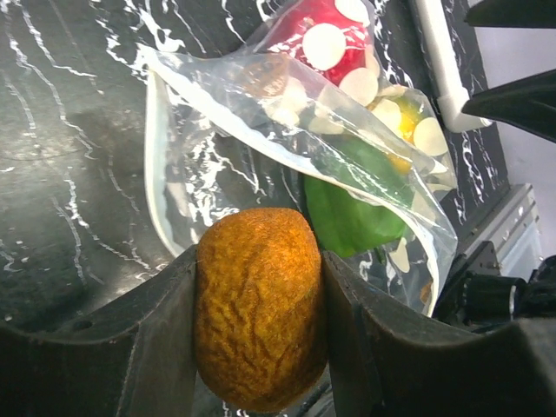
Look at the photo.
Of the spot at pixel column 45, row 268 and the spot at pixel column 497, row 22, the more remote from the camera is the spot at pixel column 497, row 22.
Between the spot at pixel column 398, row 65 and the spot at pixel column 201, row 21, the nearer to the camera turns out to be the spot at pixel column 201, row 21.
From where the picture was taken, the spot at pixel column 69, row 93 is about 20.5 cm away.
